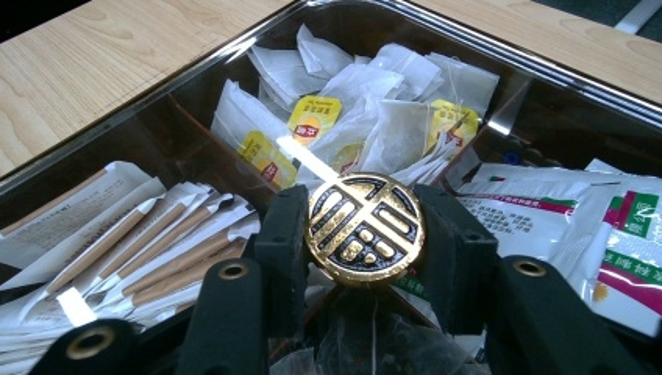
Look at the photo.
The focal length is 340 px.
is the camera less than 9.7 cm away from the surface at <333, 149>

no

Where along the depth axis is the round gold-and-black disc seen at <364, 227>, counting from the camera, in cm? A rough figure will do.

approx. 9 cm

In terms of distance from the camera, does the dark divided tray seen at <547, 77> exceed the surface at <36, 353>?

yes

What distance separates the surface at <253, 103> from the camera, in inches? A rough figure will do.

approx. 7 in

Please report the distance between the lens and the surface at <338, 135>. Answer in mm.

approx. 145 mm

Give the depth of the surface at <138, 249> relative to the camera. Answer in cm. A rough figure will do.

approx. 14 cm

